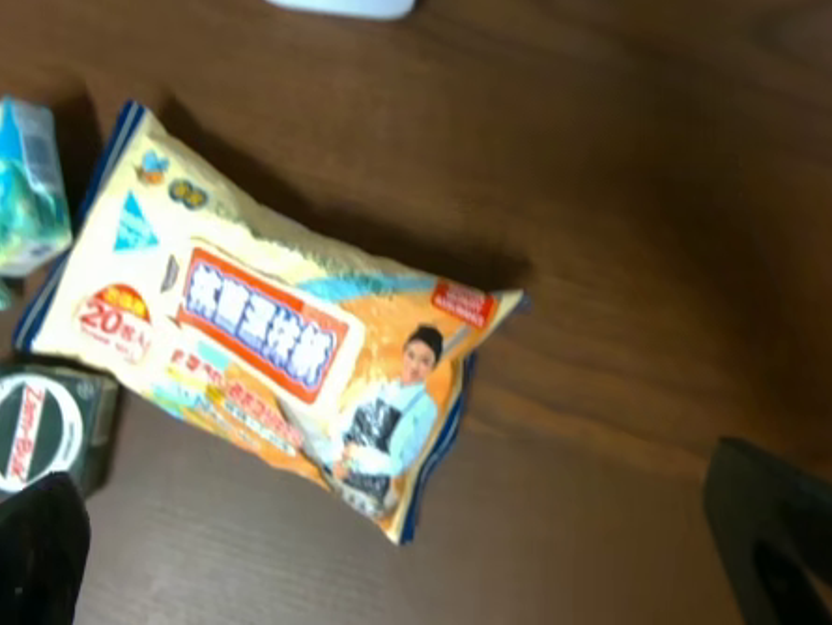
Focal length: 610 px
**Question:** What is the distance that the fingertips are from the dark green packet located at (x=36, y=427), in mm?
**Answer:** Measured at the fingertips, my distance to the dark green packet located at (x=36, y=427) is 257 millimeters.

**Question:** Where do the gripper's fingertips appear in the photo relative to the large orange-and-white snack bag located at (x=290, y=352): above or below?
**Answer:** In the photo, the gripper's fingertips are below the large orange-and-white snack bag located at (x=290, y=352).

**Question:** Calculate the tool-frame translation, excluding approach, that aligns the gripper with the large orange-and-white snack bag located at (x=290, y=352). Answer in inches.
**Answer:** The alignment correction needed for the large orange-and-white snack bag located at (x=290, y=352) in the end effector's frame is 1.5 inches left and 2.7 inches down.

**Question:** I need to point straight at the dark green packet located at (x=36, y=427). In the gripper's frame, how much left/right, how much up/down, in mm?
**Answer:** The sideways and vertical offset from the gripper's axis to the dark green packet located at (x=36, y=427) is 165 millimeters left and 111 millimeters down.

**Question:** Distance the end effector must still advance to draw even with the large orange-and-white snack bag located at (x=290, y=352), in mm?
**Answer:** The fingertips would draw even with the large orange-and-white snack bag located at (x=290, y=352) after a forward move of 163 millimeters.

